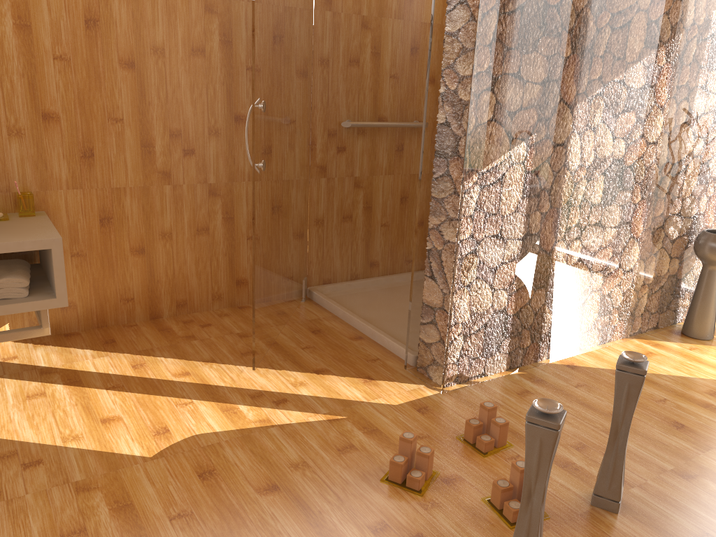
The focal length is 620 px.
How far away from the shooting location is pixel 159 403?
228cm

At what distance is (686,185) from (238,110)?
2.18 meters

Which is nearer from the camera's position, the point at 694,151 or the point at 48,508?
the point at 48,508

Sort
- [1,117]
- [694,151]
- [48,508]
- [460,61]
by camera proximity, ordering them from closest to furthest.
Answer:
[48,508] → [460,61] → [1,117] → [694,151]

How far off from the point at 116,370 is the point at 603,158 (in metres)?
2.18

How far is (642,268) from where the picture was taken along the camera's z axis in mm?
2963

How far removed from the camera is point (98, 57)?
2600mm

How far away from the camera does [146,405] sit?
7.39 feet

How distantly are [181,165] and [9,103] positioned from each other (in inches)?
28.8

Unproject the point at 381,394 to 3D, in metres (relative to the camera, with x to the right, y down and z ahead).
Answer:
(0.09, 0.49, 2.42)

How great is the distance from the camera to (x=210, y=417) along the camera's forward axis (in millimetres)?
2195

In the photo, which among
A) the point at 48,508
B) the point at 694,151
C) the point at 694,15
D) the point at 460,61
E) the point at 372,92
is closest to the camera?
the point at 48,508

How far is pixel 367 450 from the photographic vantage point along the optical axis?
2048 mm

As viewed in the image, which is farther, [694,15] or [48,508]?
[694,15]

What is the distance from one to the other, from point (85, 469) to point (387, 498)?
915 mm

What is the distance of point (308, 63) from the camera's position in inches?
118

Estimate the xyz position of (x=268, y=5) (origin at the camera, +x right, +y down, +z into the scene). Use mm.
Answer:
(-328, -959, 2265)

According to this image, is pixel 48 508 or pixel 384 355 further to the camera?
pixel 384 355

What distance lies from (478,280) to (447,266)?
0.15 m

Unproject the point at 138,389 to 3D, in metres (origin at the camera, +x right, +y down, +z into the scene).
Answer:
(-0.84, 0.46, 2.37)

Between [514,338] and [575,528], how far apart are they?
967 mm

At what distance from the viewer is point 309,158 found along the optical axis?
3210 millimetres

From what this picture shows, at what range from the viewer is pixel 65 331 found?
9.28ft
